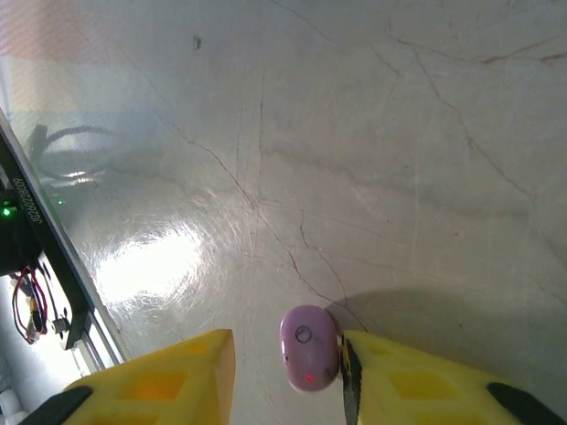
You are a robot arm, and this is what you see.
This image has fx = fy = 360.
[request] Determine whether the surface at 126,315 or the surface at 178,146 is closer to the camera.
[reply] The surface at 178,146.
[request] Determine whether the surface at 247,229 or the surface at 65,341 is closer to the camera.
[reply] The surface at 247,229.
[request] Determine whether the surface at 216,244 or the surface at 89,93 is closer to the camera.
[reply] The surface at 216,244.
[request] At what distance from the camera does the surface at 161,257 appear (inches)?
[reply] 6.2 in.
